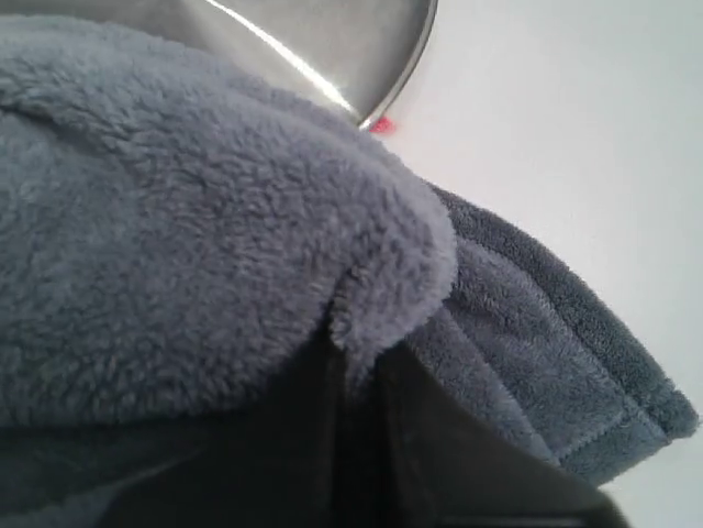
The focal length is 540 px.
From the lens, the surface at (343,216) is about 111 millimeters away.
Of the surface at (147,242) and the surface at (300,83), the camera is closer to the surface at (147,242).
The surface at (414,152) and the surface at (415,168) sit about 8 millimeters from each other.
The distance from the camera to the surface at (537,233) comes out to 234 millimeters.
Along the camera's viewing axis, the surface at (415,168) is 243 millimeters out.
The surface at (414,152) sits 246 millimeters from the camera.
